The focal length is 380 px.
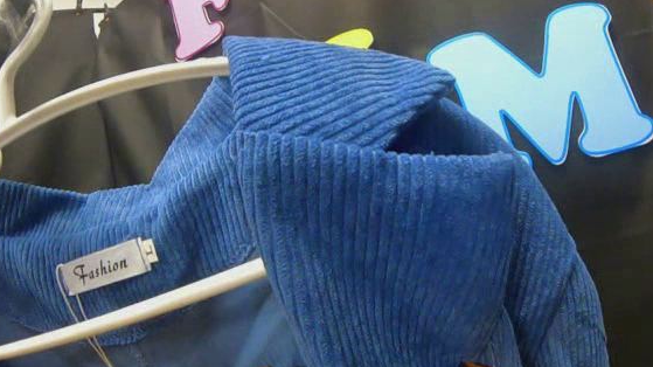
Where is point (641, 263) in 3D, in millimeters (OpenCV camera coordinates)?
(566, 157, 481)

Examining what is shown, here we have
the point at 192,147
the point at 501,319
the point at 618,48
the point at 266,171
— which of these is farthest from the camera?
the point at 618,48

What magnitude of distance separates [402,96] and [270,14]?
2.616 feet

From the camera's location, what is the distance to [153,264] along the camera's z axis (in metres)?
0.141

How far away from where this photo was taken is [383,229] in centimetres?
10.1

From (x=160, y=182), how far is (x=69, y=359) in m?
0.116

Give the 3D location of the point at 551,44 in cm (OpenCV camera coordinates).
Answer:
(39.1, -28.9, 53.4)

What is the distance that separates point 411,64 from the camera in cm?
12.0

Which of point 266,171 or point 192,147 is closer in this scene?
point 266,171

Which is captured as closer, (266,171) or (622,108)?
(266,171)

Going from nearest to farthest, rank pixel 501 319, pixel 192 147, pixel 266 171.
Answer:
pixel 266 171, pixel 501 319, pixel 192 147

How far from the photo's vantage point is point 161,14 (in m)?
0.918

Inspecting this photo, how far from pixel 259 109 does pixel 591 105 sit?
643 millimetres

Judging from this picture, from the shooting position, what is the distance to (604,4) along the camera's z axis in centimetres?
46.9

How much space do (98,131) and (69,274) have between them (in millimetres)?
1163

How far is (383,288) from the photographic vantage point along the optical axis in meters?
0.104

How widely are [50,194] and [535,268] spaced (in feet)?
0.747

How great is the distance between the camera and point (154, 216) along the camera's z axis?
0.481 ft

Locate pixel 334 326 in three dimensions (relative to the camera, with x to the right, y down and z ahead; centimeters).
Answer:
(0.2, 4.7, 10.1)

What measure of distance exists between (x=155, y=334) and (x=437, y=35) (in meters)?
0.685

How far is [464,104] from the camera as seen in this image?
24.47 inches

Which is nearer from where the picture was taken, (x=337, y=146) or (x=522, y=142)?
(x=337, y=146)

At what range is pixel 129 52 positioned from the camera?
0.997m
